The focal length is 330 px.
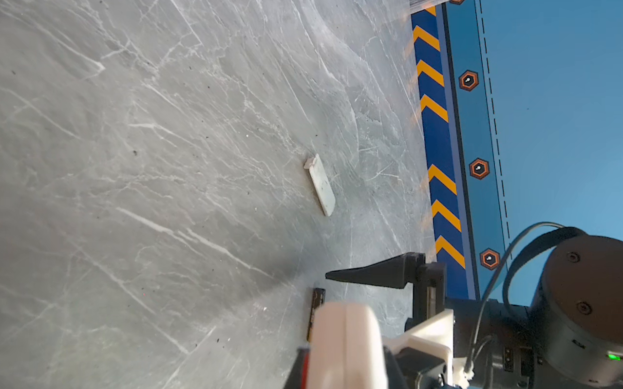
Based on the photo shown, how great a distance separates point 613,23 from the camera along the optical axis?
22.68 inches

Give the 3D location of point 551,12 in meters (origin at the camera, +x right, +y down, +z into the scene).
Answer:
(0.511, -0.363, 0.632)

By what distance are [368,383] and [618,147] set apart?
0.80m

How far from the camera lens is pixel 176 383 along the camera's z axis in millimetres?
194

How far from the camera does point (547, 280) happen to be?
0.17 m

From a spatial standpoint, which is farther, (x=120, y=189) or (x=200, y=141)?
(x=200, y=141)

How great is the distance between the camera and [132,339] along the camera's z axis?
0.18 metres

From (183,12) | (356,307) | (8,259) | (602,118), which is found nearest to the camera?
(356,307)

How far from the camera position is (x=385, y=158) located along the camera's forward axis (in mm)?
503

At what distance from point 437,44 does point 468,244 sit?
18.13 inches

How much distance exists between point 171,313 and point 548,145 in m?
0.76

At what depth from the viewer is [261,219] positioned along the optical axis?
0.26 metres

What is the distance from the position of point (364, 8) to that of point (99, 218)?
0.46 metres

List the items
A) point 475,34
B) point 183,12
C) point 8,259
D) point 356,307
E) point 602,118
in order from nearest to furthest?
point 356,307
point 8,259
point 183,12
point 602,118
point 475,34

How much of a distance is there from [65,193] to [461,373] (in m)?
0.25

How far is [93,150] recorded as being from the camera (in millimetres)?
167

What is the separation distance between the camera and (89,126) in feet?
0.55

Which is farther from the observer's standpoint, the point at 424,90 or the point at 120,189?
the point at 424,90

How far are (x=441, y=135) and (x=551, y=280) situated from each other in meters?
0.65

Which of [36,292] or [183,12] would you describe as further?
[183,12]

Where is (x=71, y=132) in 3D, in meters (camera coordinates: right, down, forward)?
(-0.108, -0.027, 0.161)

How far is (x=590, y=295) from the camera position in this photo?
0.16 metres

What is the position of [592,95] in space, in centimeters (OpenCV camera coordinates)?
(57.2, -18.9, 60.2)
